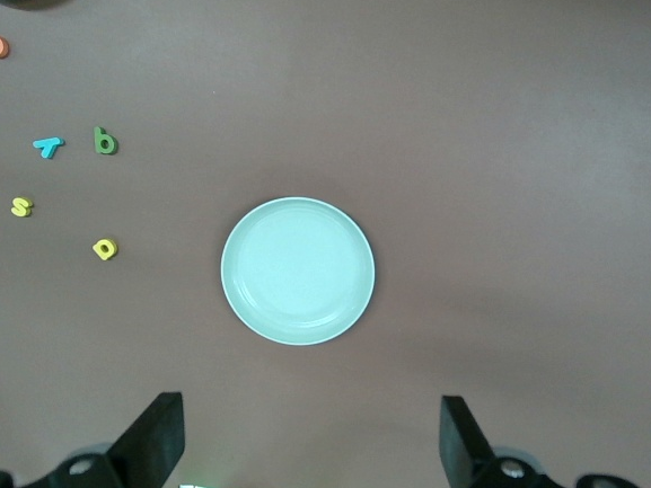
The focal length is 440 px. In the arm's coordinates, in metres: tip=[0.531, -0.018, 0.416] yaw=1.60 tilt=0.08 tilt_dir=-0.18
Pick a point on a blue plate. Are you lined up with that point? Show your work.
Blue plate: pixel (298, 262)
Going straight down, the gripper lands at: (338, 231)
Offset right in the picture ≈ -0.053 m
Offset up in the picture ≈ -0.041 m
Picture right, in the arm's axes = (cos(yaw), sin(yaw)) = (cos(1.60), sin(1.60)) = (-0.029, 1.000)
Picture up, in the arm's axes = (-sin(yaw), cos(yaw)) = (-1.000, -0.029)
Move = offset right * picture right + offset up * picture up = -0.053 * (-0.029, 1.000) + (-0.041) * (-1.000, -0.029) = (0.043, -0.052) m
Goal = tip + move = (0.531, -0.018) + (0.043, -0.052) = (0.574, -0.070) m
Length of the move = sqrt(0.043^2 + (-0.052)^2) = 0.067 m
Lined up (within 0.02 m)? 0.067 >= 0.02, so no
